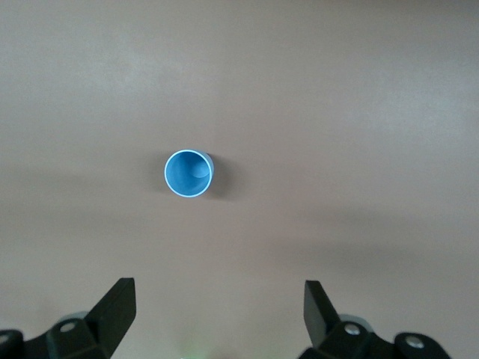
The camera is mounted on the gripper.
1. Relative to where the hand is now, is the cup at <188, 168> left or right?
left
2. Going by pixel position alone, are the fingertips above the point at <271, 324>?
yes
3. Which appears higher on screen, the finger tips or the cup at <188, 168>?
the cup at <188, 168>
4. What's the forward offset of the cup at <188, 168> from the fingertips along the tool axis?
41.7 cm
